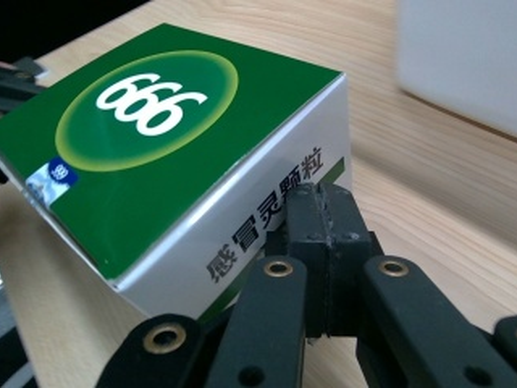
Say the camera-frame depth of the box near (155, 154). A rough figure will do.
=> 4 inches
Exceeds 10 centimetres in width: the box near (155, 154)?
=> nope
